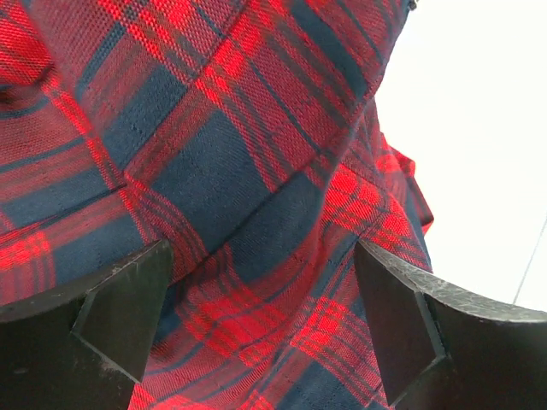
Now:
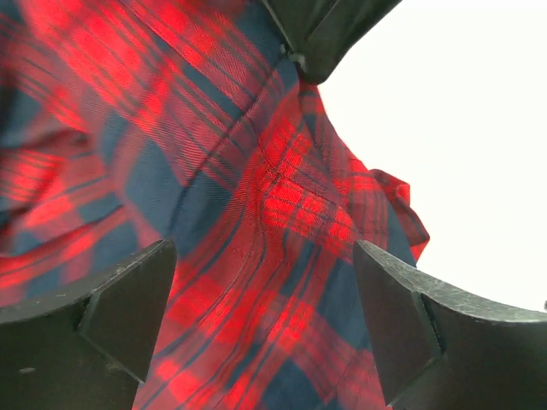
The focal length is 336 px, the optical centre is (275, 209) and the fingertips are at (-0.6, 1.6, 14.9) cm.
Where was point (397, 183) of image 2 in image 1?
[406, 160]
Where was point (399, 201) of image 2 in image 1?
[410, 179]
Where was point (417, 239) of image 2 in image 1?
[424, 220]
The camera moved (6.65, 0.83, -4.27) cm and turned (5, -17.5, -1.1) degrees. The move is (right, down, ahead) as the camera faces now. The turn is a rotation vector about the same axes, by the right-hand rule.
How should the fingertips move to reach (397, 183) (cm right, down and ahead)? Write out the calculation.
Match in image 1: (406, 160)
Lens distortion: small
Corrected for the turn = (406, 160) rotated by (-5, 17.5, 1.1) degrees = (544, 187)
Parallax in x = 544 − 397 = 147 px
Pixels from centre = 544 − 275 = 269 px
Depth = (focal length × move right − pixels from centre × move ahead) / parallax = (336 × 6.65 − 269 × (-4.27)) / 147 = (2234.4 − (-1148.63)) / 147 = 3383.03 / 147 = 23.0 cm
Right of the camera = (x − centre x) × depth / focal length = (397 − 275) × 23.0 / 336 = 8.4 cm
Down from the camera = (y − centre y) × depth / focal length = (183 − 209) × 23.0 / 336 = -1.8 cm
Offset = (right, down, depth) − fingertips = (8.4, -1.8, 23.0) − (-0.6, 1.6, 14.9) = (9.0, -3.4, 8.1) cm
Would closing now pinch that exact spot? no
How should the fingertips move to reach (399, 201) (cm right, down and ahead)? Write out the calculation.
Match in image 1: (410, 179)
Lens distortion: small
Corrected for the turn = (410, 179) rotated by (-5, 17.5, 1.1) degrees = (550, 210)
Parallax in x = 550 − 399 = 151 px
Pixels from centre = 550 − 275 = 275 px
Depth = (focal length × move right − pixels from centre × move ahead) / parallax = (336 × 6.65 − 275 × (-4.27)) / 151 = (2234.4 − (-1174.25)) / 151 = 3408.65 / 151 = 22.6 cm
Right of the camera = (x − centre x) × depth / focal length = (399 − 275) × 22.6 / 336 = 8.3 cm
Down from the camera = (y − centre y) × depth / focal length = (201 − 209) × 22.6 / 336 = -0.5 cm
Offset = (right, down, depth) − fingertips = (8.3, -0.5, 22.6) − (-0.6, 1.6, 14.9) = (8.9, -2.1, 7.7) cm
Would closing now pinch that exact spot? no
